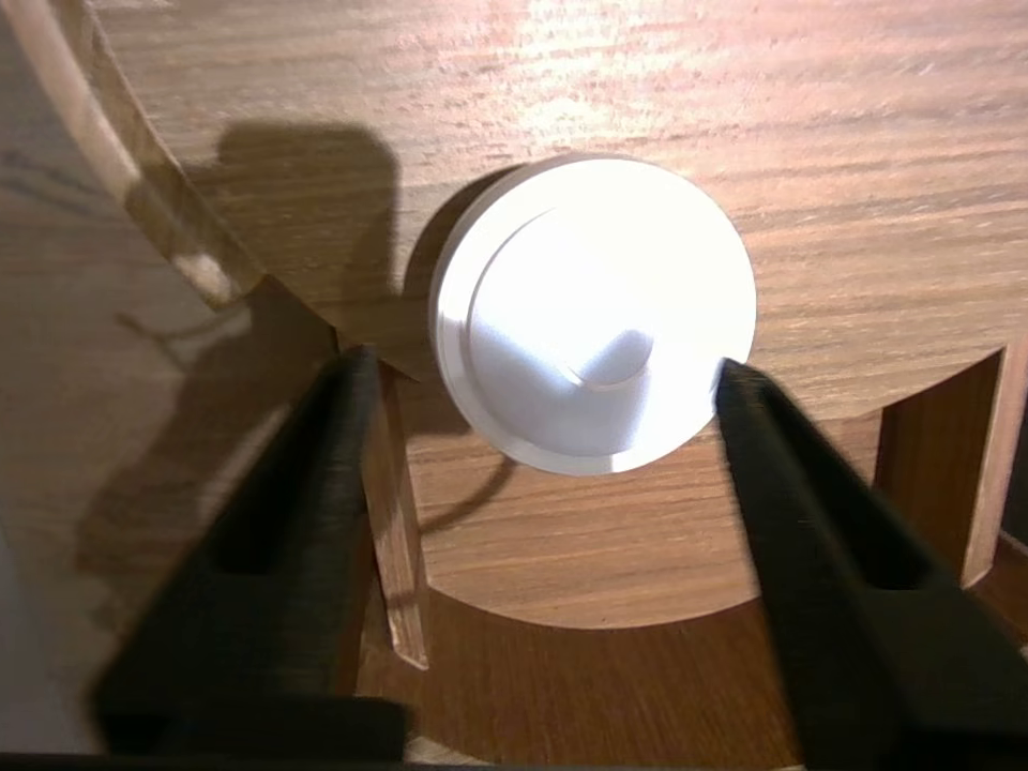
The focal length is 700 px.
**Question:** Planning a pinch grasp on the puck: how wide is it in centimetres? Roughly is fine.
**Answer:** 7 centimetres

